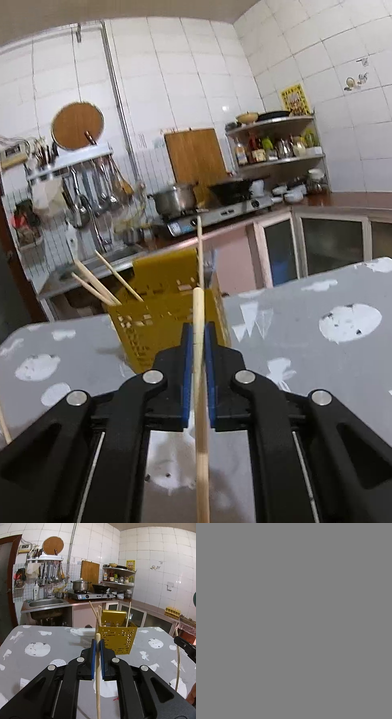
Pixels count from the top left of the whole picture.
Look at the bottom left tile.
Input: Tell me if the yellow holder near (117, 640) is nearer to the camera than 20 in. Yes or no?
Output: Yes
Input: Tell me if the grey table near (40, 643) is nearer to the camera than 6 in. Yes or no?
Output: No
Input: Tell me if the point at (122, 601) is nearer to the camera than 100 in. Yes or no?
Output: Yes
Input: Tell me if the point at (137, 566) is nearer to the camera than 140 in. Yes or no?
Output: Yes
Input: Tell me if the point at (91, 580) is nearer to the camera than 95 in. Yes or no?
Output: Yes
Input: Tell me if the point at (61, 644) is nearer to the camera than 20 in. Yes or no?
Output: Yes
